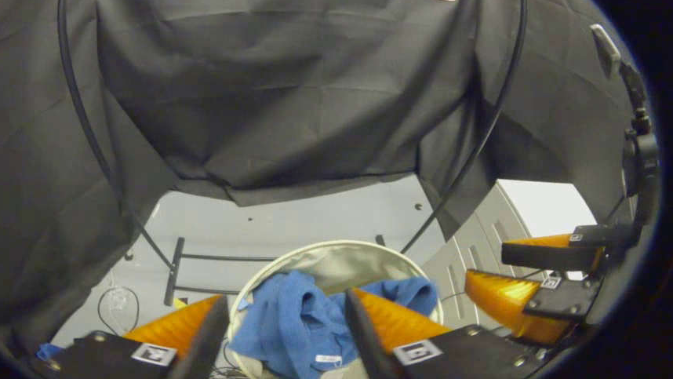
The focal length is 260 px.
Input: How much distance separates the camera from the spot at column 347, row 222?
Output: Approx. 120.1 centimeters.
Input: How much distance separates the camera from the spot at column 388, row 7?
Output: Approx. 75.7 centimeters.
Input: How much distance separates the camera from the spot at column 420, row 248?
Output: Approx. 117.7 centimeters.
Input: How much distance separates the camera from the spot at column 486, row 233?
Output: Approx. 65.7 centimeters.
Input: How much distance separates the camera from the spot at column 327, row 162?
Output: Approx. 124.9 centimeters.
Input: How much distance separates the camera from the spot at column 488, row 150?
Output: Approx. 100.4 centimeters.
